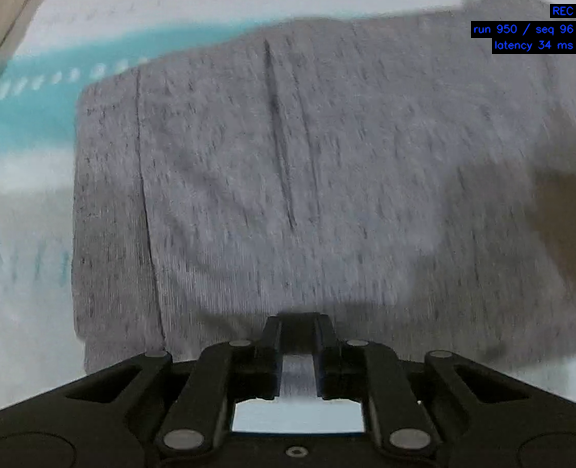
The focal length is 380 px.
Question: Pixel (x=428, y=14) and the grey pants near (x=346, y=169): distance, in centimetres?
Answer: 12.9 centimeters

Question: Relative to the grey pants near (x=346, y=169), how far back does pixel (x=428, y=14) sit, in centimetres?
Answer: 2.9 centimeters

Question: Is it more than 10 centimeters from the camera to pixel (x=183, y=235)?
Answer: Yes

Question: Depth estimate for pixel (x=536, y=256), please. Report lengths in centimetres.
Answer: 16.8 centimeters

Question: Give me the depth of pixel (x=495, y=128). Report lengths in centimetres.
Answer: 18.4 centimeters

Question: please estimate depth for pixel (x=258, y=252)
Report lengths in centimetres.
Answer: 16.8 centimeters

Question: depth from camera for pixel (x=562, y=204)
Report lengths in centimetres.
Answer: 17.3 centimeters

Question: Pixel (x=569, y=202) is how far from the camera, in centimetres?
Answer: 17.3 centimeters

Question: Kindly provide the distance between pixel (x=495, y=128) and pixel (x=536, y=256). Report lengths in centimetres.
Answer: 7.2 centimeters

